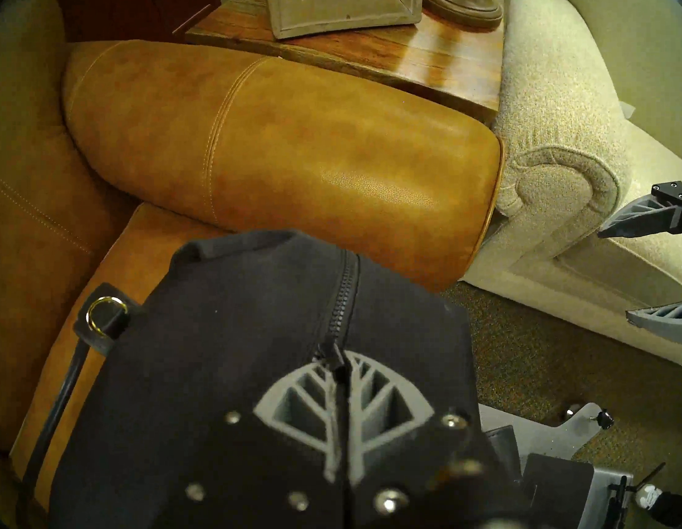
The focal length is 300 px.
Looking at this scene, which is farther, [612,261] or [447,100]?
[612,261]

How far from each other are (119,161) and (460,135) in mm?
468

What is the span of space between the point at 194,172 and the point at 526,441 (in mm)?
996

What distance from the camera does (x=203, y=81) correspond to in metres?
0.362

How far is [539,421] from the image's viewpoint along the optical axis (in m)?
0.832

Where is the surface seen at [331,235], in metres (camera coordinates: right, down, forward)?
(-0.011, -0.036, 0.371)

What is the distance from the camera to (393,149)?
1.117ft

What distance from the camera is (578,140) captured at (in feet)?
1.305

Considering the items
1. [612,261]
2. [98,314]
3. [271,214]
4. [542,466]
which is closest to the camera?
[98,314]

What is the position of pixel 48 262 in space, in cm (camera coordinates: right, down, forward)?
(-42.8, -0.7, 36.8)

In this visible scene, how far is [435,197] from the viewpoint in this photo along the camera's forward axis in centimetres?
33.6

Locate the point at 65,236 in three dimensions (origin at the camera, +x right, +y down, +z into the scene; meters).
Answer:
(-0.413, -0.045, 0.388)

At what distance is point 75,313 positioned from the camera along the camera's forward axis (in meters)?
0.391

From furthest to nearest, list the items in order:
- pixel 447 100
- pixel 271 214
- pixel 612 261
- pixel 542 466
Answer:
pixel 542 466 → pixel 612 261 → pixel 447 100 → pixel 271 214

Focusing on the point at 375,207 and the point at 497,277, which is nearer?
the point at 375,207

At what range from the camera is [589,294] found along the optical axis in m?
0.710

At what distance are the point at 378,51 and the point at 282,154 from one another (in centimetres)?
32.5

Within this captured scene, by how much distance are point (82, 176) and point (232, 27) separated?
0.385 m

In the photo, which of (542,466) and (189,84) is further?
(542,466)

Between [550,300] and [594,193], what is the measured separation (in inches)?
18.18

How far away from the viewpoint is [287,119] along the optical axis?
1.141 feet

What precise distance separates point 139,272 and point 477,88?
61.7 centimetres

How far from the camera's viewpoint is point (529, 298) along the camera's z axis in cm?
85.3
